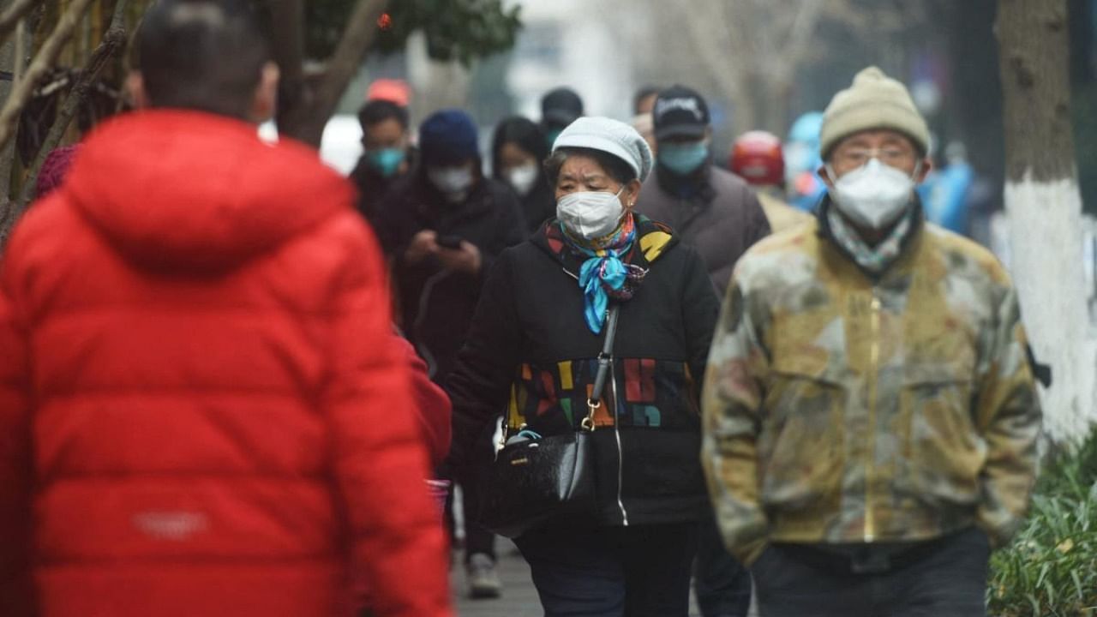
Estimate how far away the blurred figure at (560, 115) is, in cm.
2218.7
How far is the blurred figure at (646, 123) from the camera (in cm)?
2289.8
